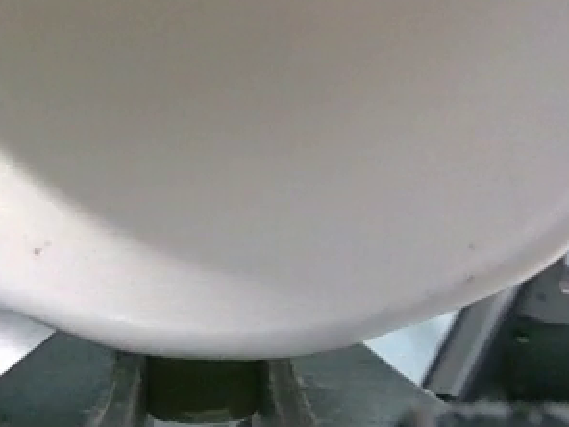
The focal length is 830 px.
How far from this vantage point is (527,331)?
57.6cm

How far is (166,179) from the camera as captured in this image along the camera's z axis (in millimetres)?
98

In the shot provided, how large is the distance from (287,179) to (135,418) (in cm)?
3.5

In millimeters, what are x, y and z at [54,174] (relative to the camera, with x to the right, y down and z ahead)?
(-27, -5, 96)

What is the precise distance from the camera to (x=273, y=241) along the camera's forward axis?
94 mm

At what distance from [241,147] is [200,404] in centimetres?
3.4

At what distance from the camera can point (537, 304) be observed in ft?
1.986

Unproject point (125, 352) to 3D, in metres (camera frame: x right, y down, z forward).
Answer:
(-0.018, 0.016, 0.094)

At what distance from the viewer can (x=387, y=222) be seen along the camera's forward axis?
9.2cm

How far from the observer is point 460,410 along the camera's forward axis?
3.6cm

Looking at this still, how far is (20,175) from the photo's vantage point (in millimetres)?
94

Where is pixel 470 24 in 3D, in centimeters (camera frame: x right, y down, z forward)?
(2.2, -2.2, 9.8)

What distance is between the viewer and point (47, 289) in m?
0.087

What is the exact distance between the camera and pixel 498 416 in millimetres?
36
